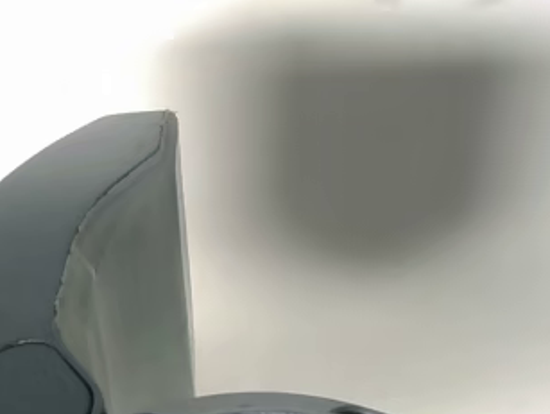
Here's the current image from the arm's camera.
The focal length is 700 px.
Question: What distance separates pixel (509, 92) from the camera?
[A] 39 cm [B] 24 cm
Answer: B

Question: Is pixel (445, 140) nearer to the camera than pixel (520, 318), or the other way round?
[A] pixel (520, 318) [B] pixel (445, 140)
Answer: B

Question: Straight-line distance, pixel (520, 318) to pixel (509, 92)?
[A] 10 cm [B] 5 cm
Answer: A

Question: How far back from the lens is pixel (76, 40)?
[A] 22 cm [B] 38 cm
Answer: A

